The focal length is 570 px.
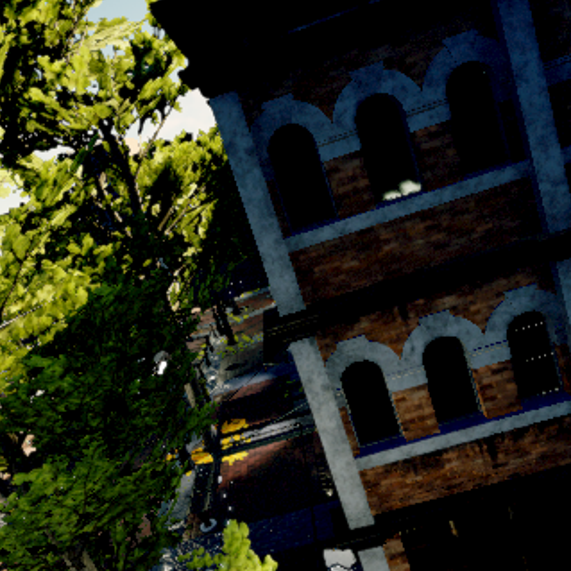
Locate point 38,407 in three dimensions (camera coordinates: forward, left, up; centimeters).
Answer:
(523, 234, -115)

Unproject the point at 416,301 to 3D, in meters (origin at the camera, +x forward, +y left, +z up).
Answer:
(6.66, -1.46, -0.18)

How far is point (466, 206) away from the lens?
21.2 feet

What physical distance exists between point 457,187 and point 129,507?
505cm

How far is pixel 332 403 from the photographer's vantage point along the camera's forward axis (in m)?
6.73

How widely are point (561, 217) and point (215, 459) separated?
757 centimetres

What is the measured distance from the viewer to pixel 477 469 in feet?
23.4

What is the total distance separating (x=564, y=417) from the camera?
704 cm

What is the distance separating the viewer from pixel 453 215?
647 centimetres

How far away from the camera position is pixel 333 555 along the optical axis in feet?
35.4

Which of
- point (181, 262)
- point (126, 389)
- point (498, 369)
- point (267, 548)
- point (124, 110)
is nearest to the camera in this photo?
point (126, 389)

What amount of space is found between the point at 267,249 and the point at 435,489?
11.9 feet

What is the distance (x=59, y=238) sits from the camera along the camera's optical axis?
54.5ft

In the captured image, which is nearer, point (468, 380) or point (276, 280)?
point (276, 280)

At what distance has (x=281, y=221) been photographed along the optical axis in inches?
252

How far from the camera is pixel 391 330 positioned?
22.1 ft

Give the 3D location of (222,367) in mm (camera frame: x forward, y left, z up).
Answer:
(25079, 2821, -3632)

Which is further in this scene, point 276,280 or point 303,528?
point 303,528

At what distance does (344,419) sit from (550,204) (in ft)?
10.8

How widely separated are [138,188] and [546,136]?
11.7 metres

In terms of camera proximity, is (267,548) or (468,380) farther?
(267,548)

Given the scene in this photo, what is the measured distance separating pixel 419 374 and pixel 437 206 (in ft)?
6.40

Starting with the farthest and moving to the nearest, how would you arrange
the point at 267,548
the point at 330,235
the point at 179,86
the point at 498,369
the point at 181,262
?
the point at 181,262, the point at 179,86, the point at 267,548, the point at 498,369, the point at 330,235
